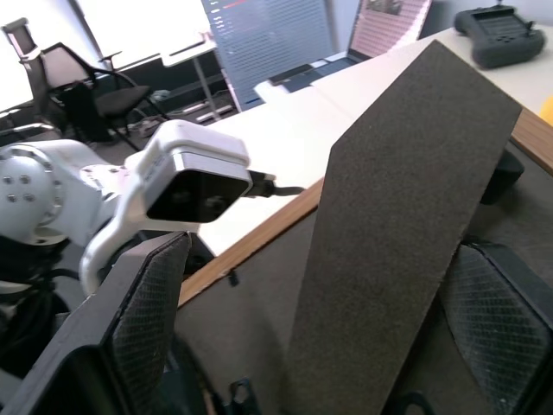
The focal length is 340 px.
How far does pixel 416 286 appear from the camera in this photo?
0.090 meters

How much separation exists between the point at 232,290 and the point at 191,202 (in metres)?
0.047

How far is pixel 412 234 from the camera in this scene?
0.092 metres

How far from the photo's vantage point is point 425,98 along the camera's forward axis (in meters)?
0.098

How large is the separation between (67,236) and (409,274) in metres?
0.214

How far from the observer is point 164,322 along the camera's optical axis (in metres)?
0.079

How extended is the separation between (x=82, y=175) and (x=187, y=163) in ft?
0.336

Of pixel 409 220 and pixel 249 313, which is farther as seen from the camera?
pixel 249 313

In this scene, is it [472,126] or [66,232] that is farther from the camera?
[66,232]

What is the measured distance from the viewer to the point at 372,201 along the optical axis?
0.321ft

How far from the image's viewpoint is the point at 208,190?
165mm

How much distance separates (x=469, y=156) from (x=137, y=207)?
0.141m

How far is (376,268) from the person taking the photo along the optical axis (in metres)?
0.095

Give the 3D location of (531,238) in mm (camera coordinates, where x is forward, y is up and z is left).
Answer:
(108, -10, -83)

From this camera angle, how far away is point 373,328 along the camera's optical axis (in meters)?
0.095

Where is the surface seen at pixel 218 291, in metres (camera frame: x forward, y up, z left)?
(0.158, -0.039, 0.025)

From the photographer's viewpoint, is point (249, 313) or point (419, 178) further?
point (249, 313)

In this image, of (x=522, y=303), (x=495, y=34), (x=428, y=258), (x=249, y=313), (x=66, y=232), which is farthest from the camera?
(x=495, y=34)

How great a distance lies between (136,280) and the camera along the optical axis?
2.74 inches

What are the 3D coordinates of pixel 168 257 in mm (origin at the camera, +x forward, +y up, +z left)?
(86, -13, 26)

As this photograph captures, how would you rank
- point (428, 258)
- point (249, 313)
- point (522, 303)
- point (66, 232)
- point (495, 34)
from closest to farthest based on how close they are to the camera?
point (522, 303)
point (428, 258)
point (249, 313)
point (66, 232)
point (495, 34)

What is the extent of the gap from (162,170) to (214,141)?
1.14 inches

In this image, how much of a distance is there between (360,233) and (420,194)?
0.77 inches
